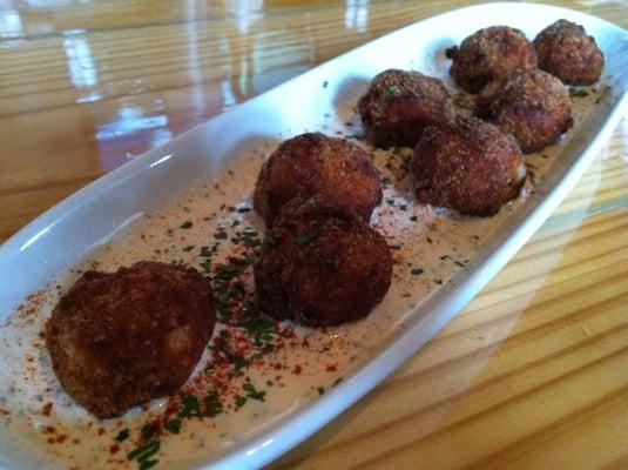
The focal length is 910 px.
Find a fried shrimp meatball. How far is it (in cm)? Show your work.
Location: (129, 335)
Edges: (58, 377), (210, 286)
Apparent size = √((210 - 58)² + (377 - 286)²) = 177 px
Physical size ≈ 4.3 cm
Depth = focal length × physical size / apparent size = 910 × 4.3 / 177 = 22.1 cm
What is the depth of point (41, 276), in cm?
24.2
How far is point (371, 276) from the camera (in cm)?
24.2
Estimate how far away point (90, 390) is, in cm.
21.3
